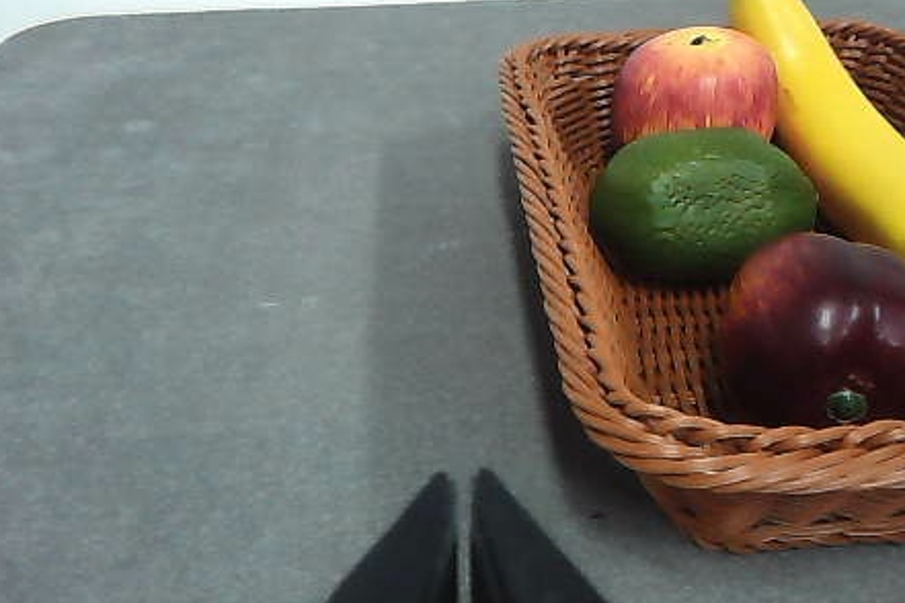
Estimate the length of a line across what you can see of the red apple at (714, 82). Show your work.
Physical size: about 6.6 cm
Edge pixels: (613, 86), (777, 81)
Apparent size = sqrt((777 - 613)^2 + (86 - 81)^2) = 164 px
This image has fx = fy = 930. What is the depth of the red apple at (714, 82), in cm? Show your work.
Depth = focal length * physical size / apparent size = 930 * 6.6 / 164 = 37.4 cm
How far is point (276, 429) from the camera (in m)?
0.308
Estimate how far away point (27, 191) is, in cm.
45.8
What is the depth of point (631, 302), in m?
0.348
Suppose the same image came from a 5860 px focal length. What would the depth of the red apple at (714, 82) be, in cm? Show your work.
Depth = focal length * physical size / apparent size = 5860 * 6.6 / 164 = 235.8 cm
